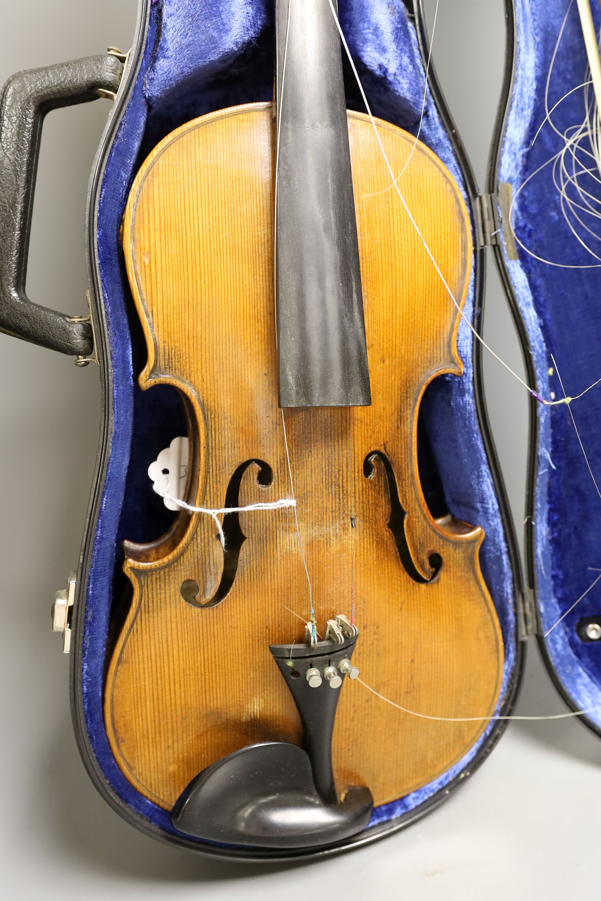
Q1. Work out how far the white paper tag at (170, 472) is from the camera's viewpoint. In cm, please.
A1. 55.3

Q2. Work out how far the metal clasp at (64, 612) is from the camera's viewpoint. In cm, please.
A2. 51.1

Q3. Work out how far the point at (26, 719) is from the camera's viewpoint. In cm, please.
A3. 62.7

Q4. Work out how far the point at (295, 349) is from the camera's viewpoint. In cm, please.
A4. 49.5

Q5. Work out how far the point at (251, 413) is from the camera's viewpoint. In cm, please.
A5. 51.0

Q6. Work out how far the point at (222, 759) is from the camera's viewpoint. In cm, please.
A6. 50.8

